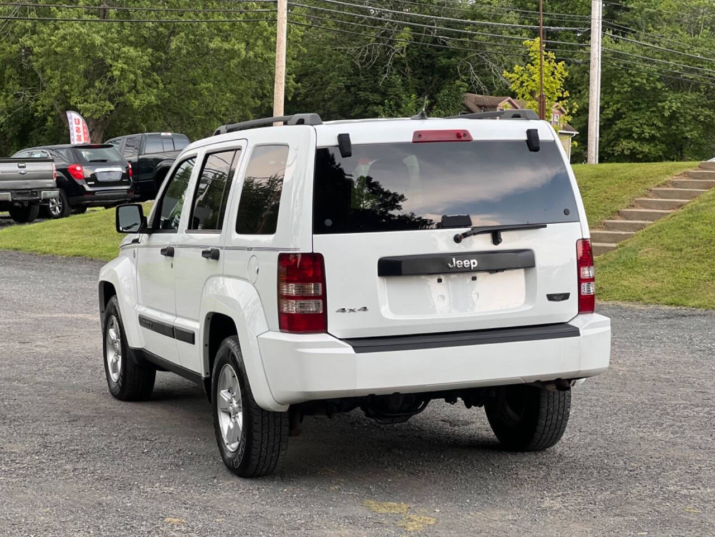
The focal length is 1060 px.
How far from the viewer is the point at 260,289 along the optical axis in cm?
552

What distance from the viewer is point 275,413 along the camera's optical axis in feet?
18.5

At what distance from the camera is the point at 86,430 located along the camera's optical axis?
708cm

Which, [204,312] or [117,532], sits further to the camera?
[204,312]

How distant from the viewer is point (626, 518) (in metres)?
5.07

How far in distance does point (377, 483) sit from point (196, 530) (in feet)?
3.99

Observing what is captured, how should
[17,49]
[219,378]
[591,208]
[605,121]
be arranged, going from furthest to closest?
[605,121] → [17,49] → [591,208] → [219,378]

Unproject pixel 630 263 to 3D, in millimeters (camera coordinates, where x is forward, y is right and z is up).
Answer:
(15727, 4034, 78)

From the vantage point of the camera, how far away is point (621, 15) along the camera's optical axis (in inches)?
3063

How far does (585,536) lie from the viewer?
4805mm

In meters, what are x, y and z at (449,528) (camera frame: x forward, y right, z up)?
(4.93, 0.43, -1.21)

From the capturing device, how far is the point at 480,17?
207 feet

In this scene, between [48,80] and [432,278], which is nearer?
[432,278]

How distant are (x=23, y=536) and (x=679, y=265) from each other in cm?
1216

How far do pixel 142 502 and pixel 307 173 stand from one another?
1.86 meters

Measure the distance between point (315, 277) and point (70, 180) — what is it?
23750mm

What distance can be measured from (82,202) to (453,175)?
23.5 meters

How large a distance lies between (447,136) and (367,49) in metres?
57.9

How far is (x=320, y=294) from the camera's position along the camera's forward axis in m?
5.28

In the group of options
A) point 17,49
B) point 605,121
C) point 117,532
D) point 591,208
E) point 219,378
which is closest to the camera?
point 117,532

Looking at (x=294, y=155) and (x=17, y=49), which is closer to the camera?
(x=294, y=155)

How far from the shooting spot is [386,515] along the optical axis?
203 inches

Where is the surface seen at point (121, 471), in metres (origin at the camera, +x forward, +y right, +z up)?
(6.01, -1.33, -1.14)
